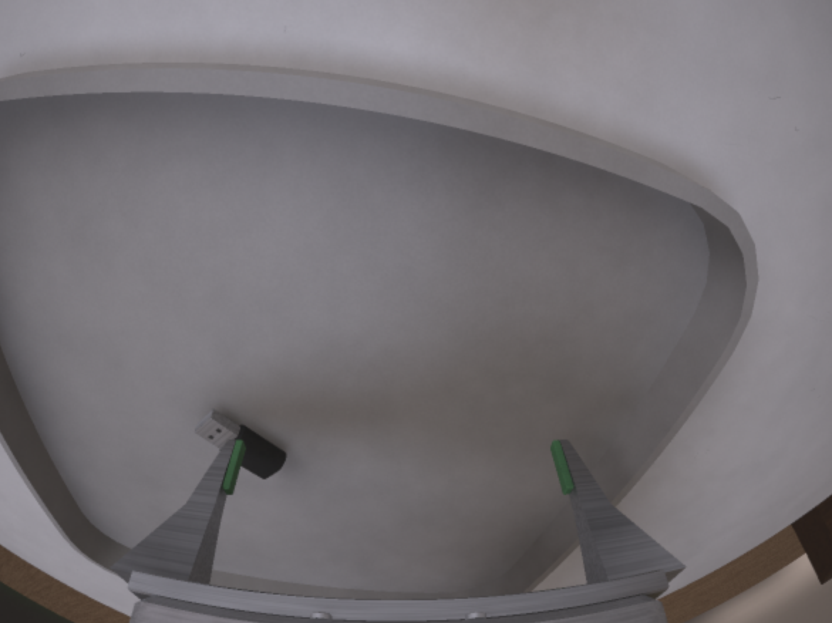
How far is the tray located at (x=326, y=315) from where the fingertips are in centimetres? Reply in plain English.
It measures 5 centimeters.
The plug located at (x=256, y=445): left or right of the hand? Reply in plain English.
Hmm, left.
Within 5 centimeters, is the end effector aimed at pixel (x=107, y=252)? Return a boolean.
false
For this image, determine the depth of the plug located at (x=256, y=445). (in centimetres) Reply in plain English.
14 centimeters, roughly.
Would the gripper have to move left or right to meet pixel (x=97, y=171)? Reply in plain English.
Going by the photo, left.
